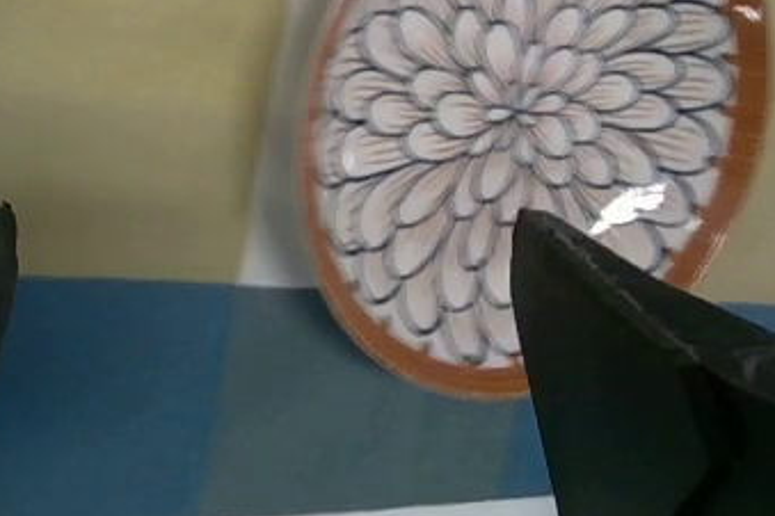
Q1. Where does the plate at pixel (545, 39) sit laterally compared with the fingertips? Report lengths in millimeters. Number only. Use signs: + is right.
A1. +99

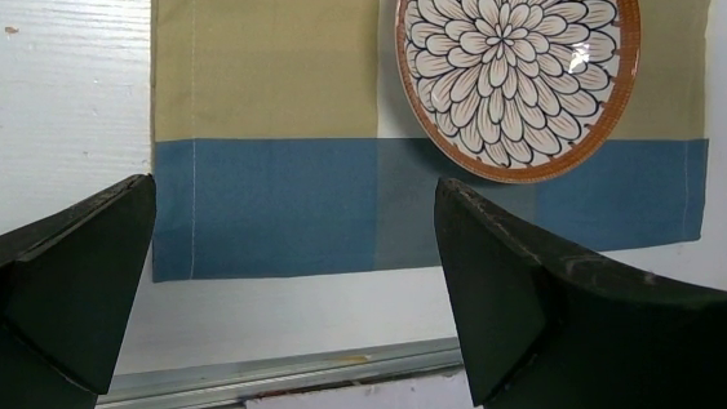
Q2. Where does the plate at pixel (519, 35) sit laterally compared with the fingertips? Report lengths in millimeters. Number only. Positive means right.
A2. +160

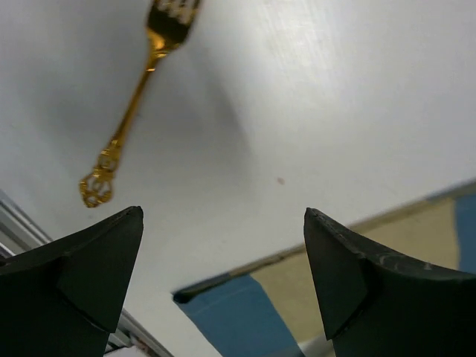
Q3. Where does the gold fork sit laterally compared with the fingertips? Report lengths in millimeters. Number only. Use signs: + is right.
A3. -33

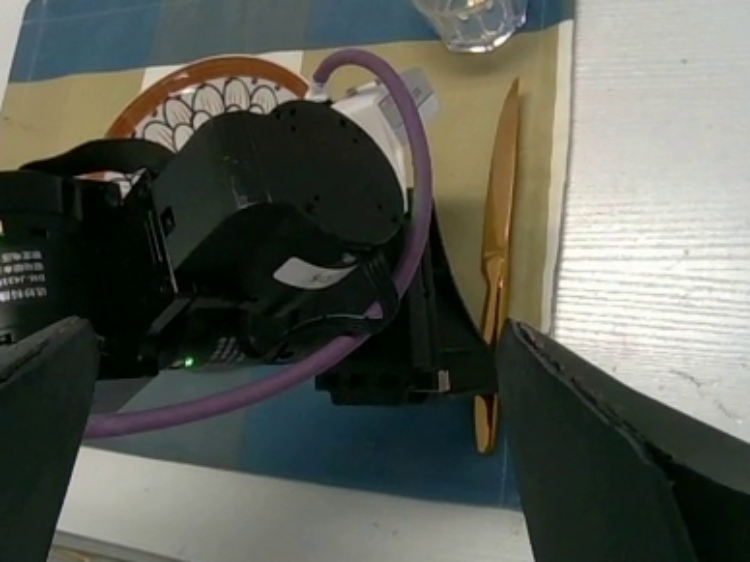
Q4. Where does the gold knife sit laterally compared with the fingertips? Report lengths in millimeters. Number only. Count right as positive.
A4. +108

